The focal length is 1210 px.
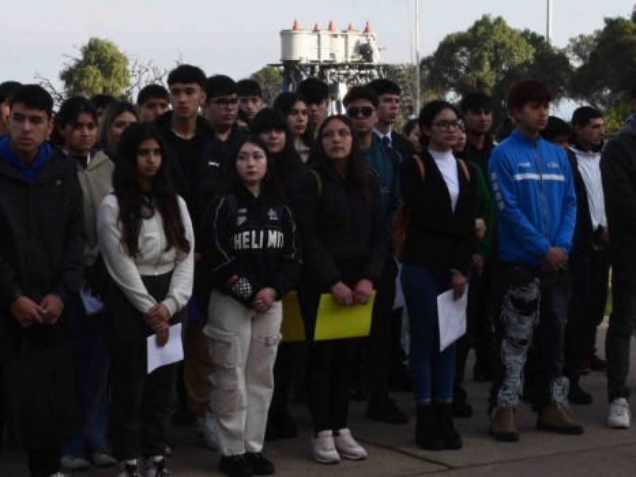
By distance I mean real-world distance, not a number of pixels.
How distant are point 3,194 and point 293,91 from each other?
3.32 meters

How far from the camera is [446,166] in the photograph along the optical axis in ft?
23.2

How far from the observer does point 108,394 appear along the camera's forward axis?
756 cm

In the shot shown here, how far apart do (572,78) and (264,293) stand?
60072mm

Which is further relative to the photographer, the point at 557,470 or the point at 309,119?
the point at 309,119

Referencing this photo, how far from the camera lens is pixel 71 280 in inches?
226

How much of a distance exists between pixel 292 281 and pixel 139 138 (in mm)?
1099

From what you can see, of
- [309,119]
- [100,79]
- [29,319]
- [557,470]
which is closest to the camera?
[29,319]

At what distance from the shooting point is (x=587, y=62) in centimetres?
6221

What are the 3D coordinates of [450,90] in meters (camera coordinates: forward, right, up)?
(79.41, 8.56, 9.60)

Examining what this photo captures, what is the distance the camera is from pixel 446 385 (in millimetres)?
7031

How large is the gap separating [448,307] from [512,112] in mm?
1302

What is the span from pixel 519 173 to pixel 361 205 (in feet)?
3.41

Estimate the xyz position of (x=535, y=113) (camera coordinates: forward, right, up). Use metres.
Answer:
(7.22, 1.28, 0.73)

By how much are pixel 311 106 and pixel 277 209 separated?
2.54 m

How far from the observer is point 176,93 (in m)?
7.22

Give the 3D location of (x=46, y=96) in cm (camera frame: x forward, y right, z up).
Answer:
(595, -134, 70)

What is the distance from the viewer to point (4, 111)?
303 inches

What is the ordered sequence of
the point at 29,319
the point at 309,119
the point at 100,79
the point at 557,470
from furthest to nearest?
the point at 100,79 → the point at 309,119 → the point at 557,470 → the point at 29,319

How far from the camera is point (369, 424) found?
303 inches

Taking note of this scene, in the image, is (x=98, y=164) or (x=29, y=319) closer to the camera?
(x=29, y=319)

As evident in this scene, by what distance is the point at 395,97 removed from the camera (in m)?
9.11
